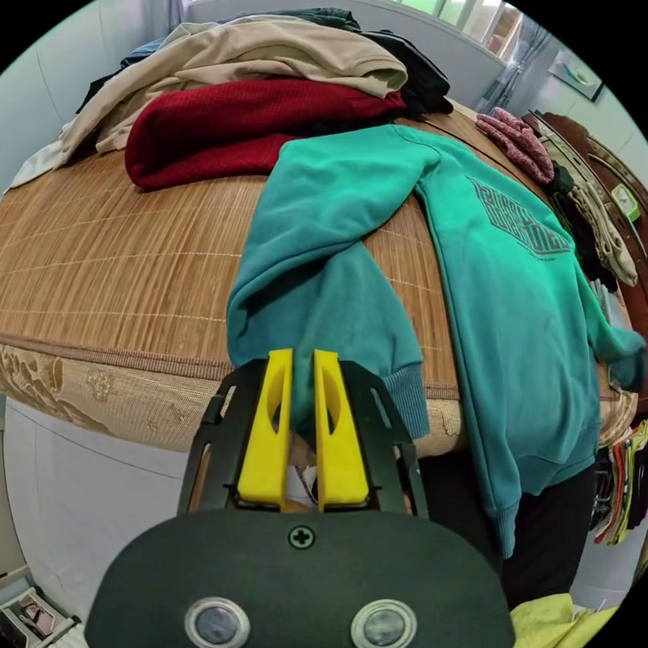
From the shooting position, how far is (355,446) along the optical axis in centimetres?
7.2

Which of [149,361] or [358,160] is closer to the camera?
[149,361]

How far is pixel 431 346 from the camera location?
0.211m

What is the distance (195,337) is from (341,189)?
20.9cm

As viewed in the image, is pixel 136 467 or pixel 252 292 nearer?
pixel 252 292

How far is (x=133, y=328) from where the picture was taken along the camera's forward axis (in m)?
0.157

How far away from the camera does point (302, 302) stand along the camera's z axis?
18.6 centimetres

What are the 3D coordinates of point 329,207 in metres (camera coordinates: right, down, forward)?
(0.007, -0.114, 0.213)

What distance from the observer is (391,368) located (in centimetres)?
17.6

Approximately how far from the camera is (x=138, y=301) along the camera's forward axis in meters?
0.167

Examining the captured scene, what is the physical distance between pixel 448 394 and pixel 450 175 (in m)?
0.408

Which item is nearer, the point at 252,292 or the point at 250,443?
the point at 250,443

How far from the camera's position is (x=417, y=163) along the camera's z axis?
0.263m

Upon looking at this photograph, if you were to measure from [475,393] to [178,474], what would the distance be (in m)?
0.769

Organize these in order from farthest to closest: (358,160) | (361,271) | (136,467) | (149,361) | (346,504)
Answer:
(136,467)
(358,160)
(361,271)
(149,361)
(346,504)

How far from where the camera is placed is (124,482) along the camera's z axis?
0.445 metres

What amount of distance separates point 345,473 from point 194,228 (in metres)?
0.251

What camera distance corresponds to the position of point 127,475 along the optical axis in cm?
45.9

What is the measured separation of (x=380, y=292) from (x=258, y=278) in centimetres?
10.5

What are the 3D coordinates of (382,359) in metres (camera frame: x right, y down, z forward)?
(0.046, 0.027, 0.176)

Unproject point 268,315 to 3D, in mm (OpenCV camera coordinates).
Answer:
(-43, -8, 177)

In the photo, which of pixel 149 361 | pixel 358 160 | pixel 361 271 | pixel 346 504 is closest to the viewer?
pixel 346 504

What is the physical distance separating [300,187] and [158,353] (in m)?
0.203
